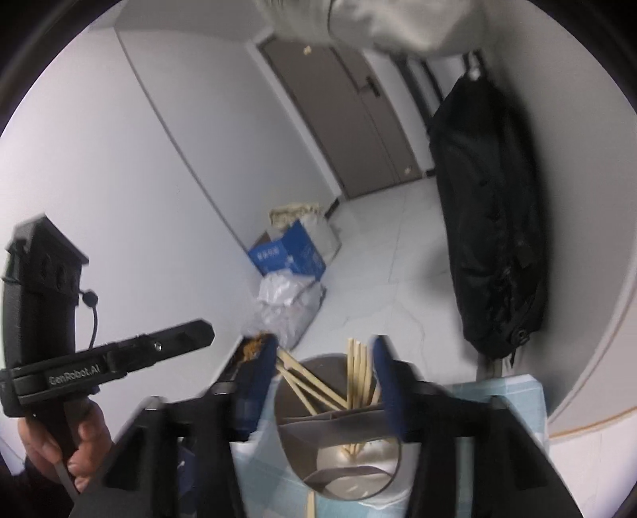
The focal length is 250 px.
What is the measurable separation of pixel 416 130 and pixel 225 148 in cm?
157.9

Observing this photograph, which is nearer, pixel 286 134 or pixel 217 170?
pixel 217 170

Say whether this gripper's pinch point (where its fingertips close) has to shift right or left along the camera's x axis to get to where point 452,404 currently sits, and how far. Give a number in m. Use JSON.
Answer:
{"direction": "right", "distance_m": 0.039}

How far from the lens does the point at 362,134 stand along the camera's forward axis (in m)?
1.977

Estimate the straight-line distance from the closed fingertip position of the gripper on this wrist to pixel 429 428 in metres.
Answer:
0.080

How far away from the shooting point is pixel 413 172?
2.064 m

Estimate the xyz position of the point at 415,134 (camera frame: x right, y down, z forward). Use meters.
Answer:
(0.783, -1.254, 1.806)

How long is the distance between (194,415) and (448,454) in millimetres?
78

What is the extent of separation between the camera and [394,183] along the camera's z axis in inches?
87.18

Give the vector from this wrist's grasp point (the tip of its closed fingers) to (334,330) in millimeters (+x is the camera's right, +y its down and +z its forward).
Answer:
(34, 204, 955)

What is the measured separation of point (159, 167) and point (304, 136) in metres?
1.563

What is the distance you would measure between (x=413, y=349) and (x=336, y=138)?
6.711 ft

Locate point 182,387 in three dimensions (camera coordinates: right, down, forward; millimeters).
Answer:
(-667, 507, 906)

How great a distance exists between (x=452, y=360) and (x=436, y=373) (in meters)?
0.070

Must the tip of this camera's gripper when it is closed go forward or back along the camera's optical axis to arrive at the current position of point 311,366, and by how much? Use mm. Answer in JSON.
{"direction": "forward", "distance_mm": 65}

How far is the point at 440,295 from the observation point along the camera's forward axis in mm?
933

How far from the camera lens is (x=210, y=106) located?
4.001 ft

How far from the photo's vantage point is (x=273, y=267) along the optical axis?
137.4 centimetres

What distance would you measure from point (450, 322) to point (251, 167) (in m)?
1.515

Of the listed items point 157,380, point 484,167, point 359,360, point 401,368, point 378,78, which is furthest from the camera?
point 378,78

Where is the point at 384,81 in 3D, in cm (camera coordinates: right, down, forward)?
(49.2, -165.5, 155.6)

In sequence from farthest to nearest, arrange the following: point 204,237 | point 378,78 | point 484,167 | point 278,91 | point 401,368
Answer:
1. point 278,91
2. point 378,78
3. point 204,237
4. point 484,167
5. point 401,368

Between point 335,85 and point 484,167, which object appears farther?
point 335,85

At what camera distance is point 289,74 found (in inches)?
67.90

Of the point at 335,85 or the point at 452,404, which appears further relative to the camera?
the point at 335,85

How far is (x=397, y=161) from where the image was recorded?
6.717ft

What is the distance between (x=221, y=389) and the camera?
3.20 inches
